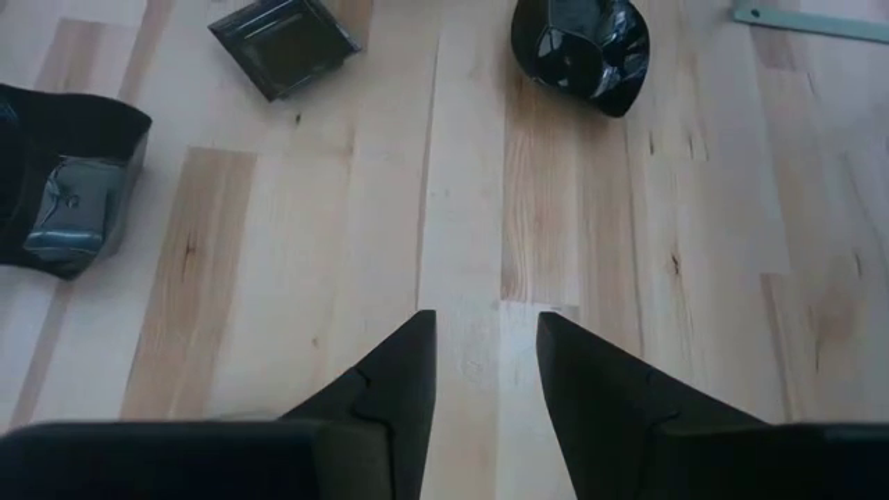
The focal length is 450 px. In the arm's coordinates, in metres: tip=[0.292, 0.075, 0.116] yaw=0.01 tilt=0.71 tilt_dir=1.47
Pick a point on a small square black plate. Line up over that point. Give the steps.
Small square black plate: at (285, 40)
Where the gripper would land: (442, 376)
Error right in the image ≈ -0.095 m
Error up in the image ≈ 0.188 m
Image right, in the arm's axes = (cos(yaw), sin(yaw)) = (cos(0.01), sin(0.01)) = (1.000, 0.010)
Image up, in the arm's axes = (-sin(yaw), cos(yaw)) = (-0.010, 1.000)
Move = error right × image right + error up × image up = -0.095 × (1.000, 0.010) + 0.188 × (-0.010, 1.000) = (-0.097, 0.187) m
Goal = tip + move = (0.292, 0.075) + (-0.097, 0.187) = (0.195, 0.262) m
Distance to move = √((-0.097)² + 0.187²) = 0.211 m
Lined up before the move (within 0.02 m)? 0.211 ≥ 0.02, so no
